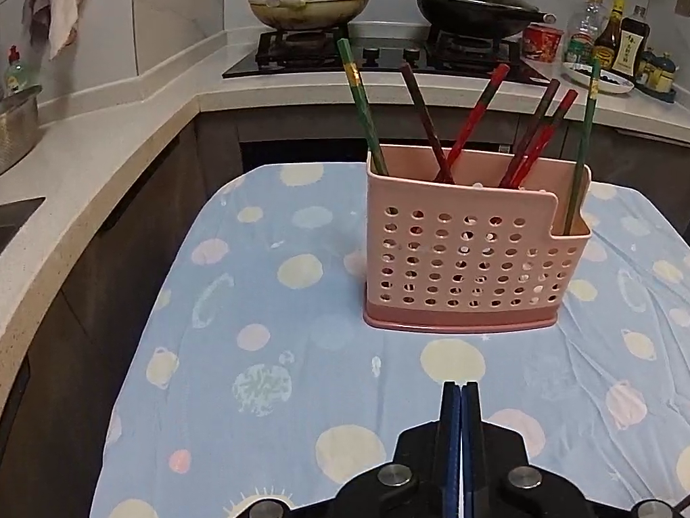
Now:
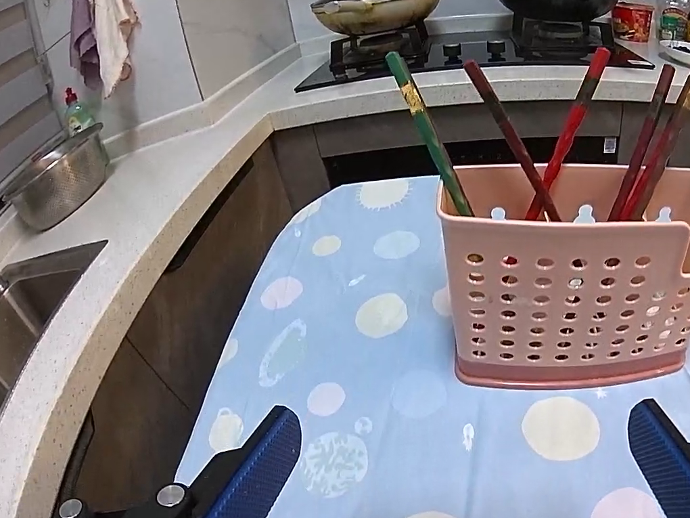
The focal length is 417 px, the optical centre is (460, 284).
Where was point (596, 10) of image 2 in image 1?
[508, 30]
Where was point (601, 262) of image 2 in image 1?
[487, 220]
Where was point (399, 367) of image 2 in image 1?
[316, 312]
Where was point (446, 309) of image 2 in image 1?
[356, 267]
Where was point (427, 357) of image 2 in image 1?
[340, 305]
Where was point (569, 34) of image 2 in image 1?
[479, 49]
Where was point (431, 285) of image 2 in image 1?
[343, 249]
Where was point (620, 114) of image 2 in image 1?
[516, 124]
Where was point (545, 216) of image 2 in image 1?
[447, 183]
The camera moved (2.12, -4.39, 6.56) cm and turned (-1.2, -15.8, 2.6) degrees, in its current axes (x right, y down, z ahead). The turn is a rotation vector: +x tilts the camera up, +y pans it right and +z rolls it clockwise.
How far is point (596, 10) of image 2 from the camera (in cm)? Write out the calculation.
In image 1: (508, 30)
Lens distortion: too large to triangulate
Estimated depth ≈ 75.6 cm
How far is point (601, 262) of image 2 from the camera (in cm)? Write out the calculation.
In image 1: (487, 220)
Lens distortion: small
Corrected for the turn = (487, 220) rotated by (1.2, 15.8, -2.6) degrees = (605, 203)
Shift in y = 203 − 262 = -59 px
Pixels from centre = 203 − 284 = -81 px
Depth = (focal length × move down − pixels from centre × move ahead) ÷ shift = (417 × (-4.39) − (-81) × 6.56) ÷ (-59) = (-1830.63 − (-531.36)) ÷ (-59) = -1299.27 ÷ (-59) = 22.0 cm
